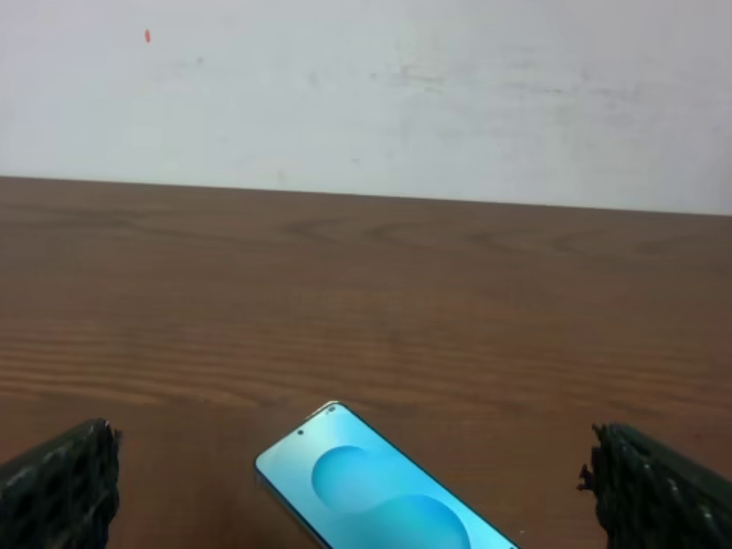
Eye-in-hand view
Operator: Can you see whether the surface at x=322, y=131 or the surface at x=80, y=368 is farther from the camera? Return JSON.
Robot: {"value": "surface at x=322, y=131"}
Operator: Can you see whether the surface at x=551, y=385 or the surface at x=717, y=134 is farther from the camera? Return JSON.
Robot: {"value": "surface at x=717, y=134"}
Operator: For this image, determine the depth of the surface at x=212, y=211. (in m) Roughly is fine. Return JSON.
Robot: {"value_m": 0.55}
